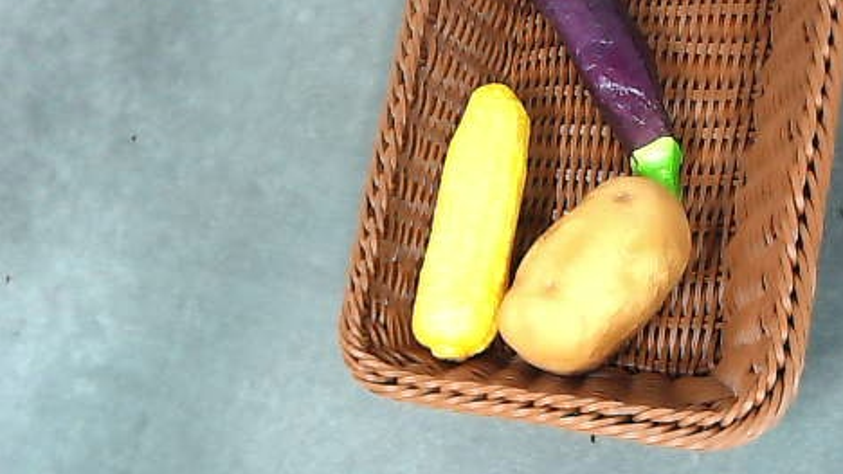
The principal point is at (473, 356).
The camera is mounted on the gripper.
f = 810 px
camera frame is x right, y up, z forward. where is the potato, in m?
(0.049, 0.032, 0.322)
